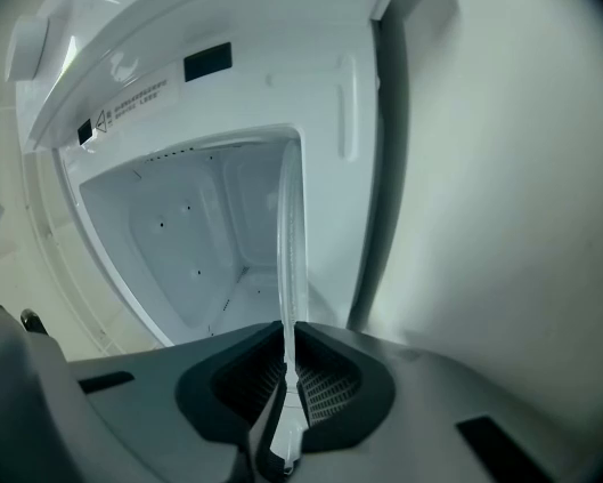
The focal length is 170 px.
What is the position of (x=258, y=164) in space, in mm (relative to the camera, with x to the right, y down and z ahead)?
(-77, -139, 291)

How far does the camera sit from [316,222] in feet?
0.25

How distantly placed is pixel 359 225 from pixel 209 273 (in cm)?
30.5

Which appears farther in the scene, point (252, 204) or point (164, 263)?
point (252, 204)

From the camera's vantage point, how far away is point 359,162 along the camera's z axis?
62mm

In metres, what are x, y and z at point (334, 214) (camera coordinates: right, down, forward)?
(0.014, -0.012, 0.073)

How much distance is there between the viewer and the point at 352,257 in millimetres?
83

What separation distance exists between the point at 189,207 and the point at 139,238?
11.5 cm

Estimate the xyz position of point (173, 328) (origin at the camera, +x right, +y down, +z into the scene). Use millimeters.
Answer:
(-166, 114, 178)

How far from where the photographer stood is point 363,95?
0.05 meters

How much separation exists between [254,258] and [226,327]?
0.17 m

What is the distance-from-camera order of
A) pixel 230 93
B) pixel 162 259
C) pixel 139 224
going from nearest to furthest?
pixel 230 93
pixel 139 224
pixel 162 259

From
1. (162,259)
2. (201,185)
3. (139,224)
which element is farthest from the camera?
(201,185)

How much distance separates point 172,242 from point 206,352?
209 millimetres

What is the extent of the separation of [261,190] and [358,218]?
27.7 centimetres

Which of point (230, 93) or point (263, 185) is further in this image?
point (263, 185)

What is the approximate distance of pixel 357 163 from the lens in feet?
0.20

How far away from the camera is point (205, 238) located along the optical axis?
290 mm

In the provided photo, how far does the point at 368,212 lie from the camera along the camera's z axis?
0.237ft

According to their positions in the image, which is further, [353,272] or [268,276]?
[268,276]

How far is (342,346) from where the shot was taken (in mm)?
74

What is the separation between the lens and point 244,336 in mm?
78

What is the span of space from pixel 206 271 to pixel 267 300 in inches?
5.42
